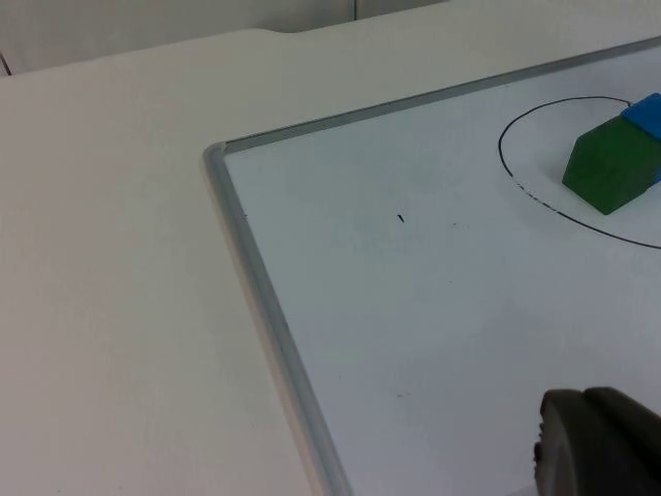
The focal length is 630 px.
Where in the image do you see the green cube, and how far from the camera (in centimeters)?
(611, 166), 50.0 centimeters

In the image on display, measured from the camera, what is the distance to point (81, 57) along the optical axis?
71.0 centimetres

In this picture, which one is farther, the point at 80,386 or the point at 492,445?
the point at 80,386

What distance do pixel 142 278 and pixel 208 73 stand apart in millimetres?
282

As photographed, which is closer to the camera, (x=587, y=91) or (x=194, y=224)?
(x=194, y=224)

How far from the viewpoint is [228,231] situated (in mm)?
523

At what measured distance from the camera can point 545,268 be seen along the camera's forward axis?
49.1cm

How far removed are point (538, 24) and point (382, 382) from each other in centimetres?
51.1

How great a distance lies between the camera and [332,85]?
2.161 ft

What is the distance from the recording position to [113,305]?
47.5cm

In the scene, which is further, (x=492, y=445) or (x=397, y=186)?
(x=397, y=186)

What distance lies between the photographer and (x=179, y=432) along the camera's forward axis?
16.02 inches

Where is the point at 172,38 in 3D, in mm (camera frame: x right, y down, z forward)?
(-185, -252, 731)

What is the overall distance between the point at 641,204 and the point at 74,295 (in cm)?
46.1

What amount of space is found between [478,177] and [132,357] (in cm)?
32.4

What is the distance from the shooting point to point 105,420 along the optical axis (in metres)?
0.413

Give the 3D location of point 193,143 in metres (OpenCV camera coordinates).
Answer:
(-0.133, -0.109, 0.598)

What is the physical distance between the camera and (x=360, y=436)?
15.85 inches
